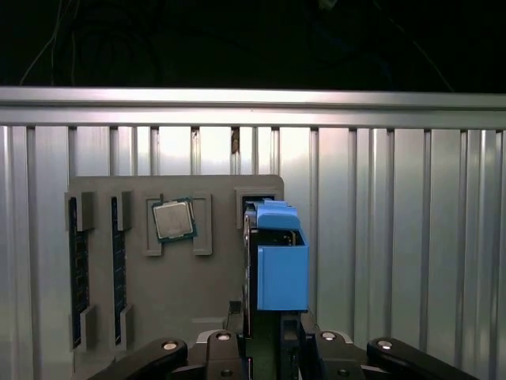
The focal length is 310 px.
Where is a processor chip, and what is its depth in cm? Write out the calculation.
Pixel: (175, 221)
Endpoints: (170, 200), (177, 239)
Span in pixels = √((177 − 170)² + (239 − 200)²) = 40 px
Physical span ≈ 3.7 cm
Depth = focal length × physical span ÷ span in pixels = 310 × 3.7 ÷ 40 = 28.7 cm
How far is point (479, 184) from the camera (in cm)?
33.0
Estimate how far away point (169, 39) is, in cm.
109.3
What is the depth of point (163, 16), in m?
1.089
